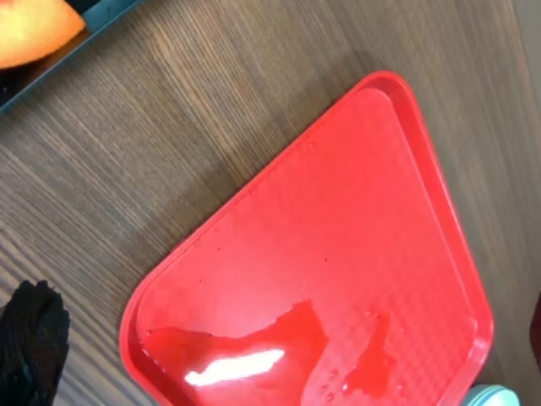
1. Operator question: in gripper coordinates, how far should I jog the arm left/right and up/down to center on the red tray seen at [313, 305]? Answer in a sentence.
To center the red tray seen at [313, 305] on the tool axis, the gripper moves 1.2 centimeters right and 21.5 centimeters down.
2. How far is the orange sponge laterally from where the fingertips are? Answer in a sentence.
Laterally, the orange sponge lies away from the gripper tips by 12.2 centimeters left.
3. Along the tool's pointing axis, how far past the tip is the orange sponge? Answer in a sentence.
Along the tool axis, the orange sponge sits beyond the tool tip by 13.5 centimeters.
